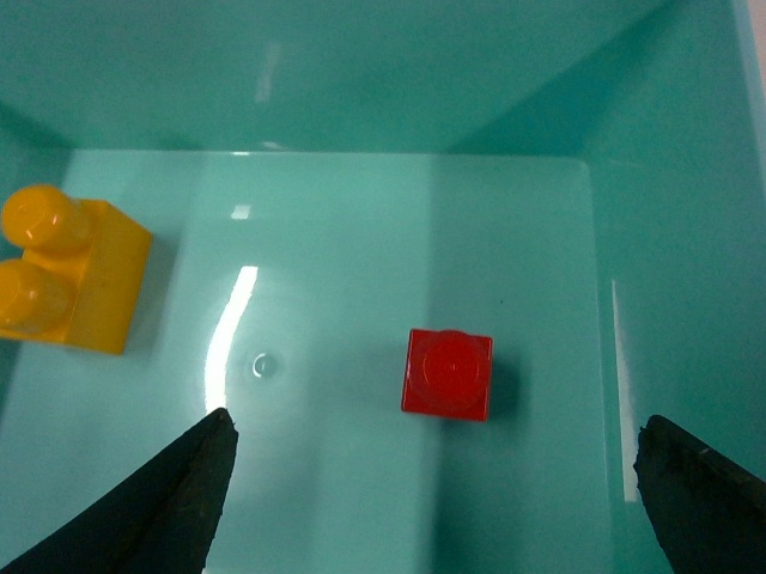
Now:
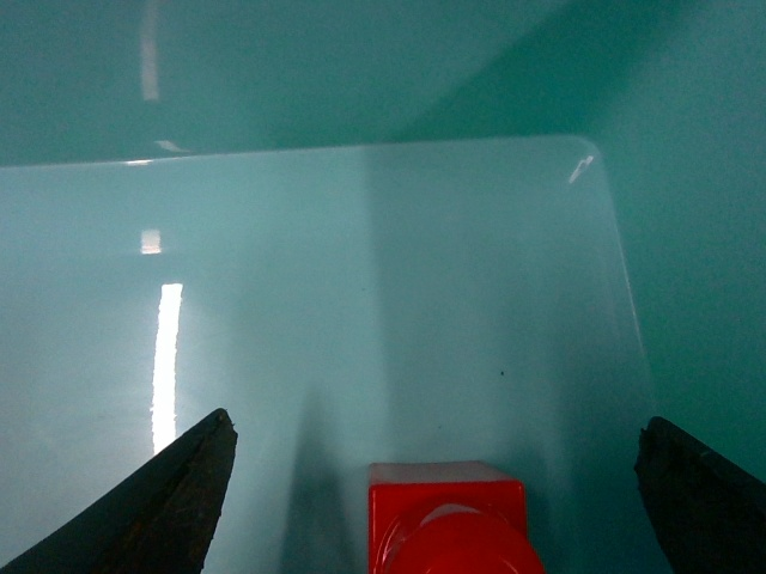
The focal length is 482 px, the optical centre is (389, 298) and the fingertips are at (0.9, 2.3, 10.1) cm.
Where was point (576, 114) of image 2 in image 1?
[573, 144]
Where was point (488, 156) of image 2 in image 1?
[514, 166]
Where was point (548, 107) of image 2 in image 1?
[554, 139]
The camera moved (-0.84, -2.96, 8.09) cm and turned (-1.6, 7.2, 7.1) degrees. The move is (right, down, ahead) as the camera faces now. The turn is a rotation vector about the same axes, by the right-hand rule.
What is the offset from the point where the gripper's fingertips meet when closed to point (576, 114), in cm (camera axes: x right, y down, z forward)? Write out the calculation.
Same point in image 1: (573, 144)
Lens distortion: small
Without the rotation = (573, 144) rotated by (1.6, -7.2, -7.1) degrees = (488, 118)
Parallax in x = 488 - 576 = -88 px
Pixels from centre = 488 - 389 = 99 px
Depth = (focal length · move right - pixels from centre · move ahead) / parallax = (482 · (-0.84) - 99 · 8.09) / (-88) = (-404.88 - 800.91) / (-88) = -1205.79 / (-88) = 13.7 cm
Right of the camera = (x - centre x) · depth / focal length = (576 - 389) · 13.7 / 482 = 5.3 cm
Down from the camera = (y - centre y) · depth / focal length = (114 - 298) · 13.7 / 482 = -5.2 cm
From the fingertips = (right, down, depth) - fingertips = (5.3, -5.2, 13.7) - (0.9, 2.3, 10.1) = (4.4, -7.5, 3.6) cm
Between the fingers? no
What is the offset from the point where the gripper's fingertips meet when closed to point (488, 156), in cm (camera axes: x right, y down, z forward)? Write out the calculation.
Same point in image 1: (514, 166)
Lens distortion: small
Without the rotation = (514, 166) rotated by (1.6, -7.2, -7.1) degrees = (434, 144)
Parallax in x = 434 - 488 = -54 px
Pixels from centre = 434 - 389 = 45 px
Depth = (focal length · move right - pixels from centre · move ahead) / parallax = (482 · (-0.84) - 45 · 8.09) / (-54) = (-404.88 - 364.05) / (-54) = -768.93 / (-54) = 14.2 cm
Right of the camera = (x - centre x) · depth / focal length = (488 - 389) · 14.2 / 482 = 2.9 cm
Down from the camera = (y - centre y) · depth / focal length = (156 - 298) · 14.2 / 482 = -4.2 cm
From the fingertips = (right, down, depth) - fingertips = (2.9, -4.2, 14.2) - (0.9, 2.3, 10.1) = (2.0, -6.5, 4.1) cm
Between the fingers? no
